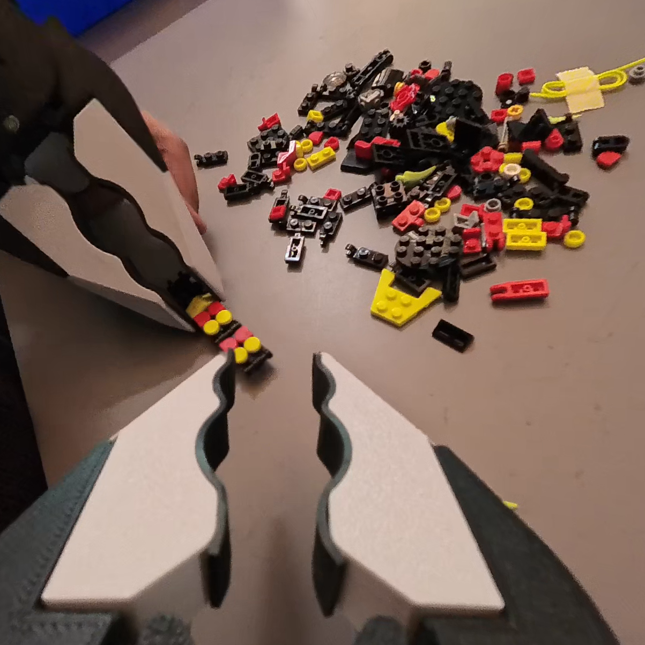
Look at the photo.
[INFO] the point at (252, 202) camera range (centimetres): 28
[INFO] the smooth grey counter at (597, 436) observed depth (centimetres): 17
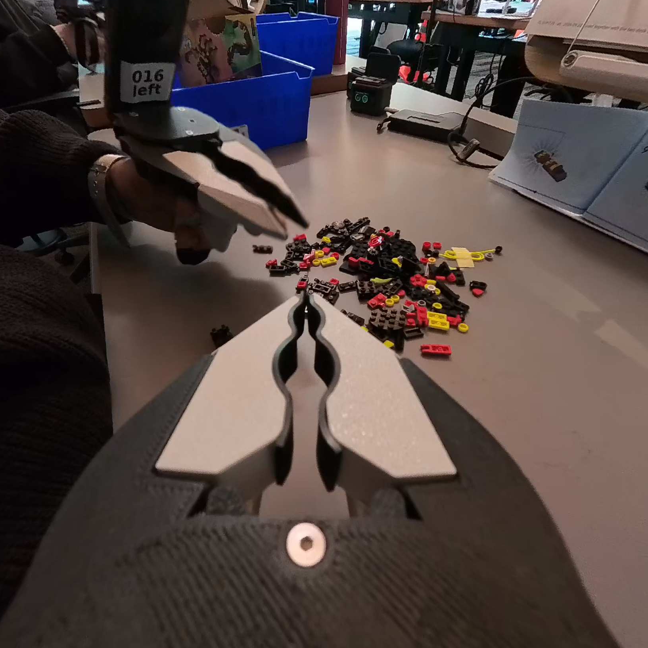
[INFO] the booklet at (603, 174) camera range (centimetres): 37
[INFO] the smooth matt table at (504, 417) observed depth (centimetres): 23
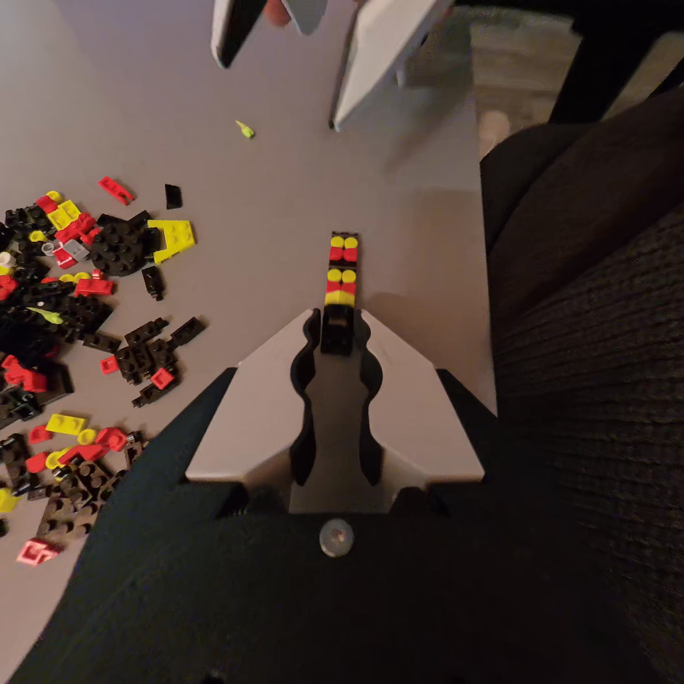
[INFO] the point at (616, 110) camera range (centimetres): 113
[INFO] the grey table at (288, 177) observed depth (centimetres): 20
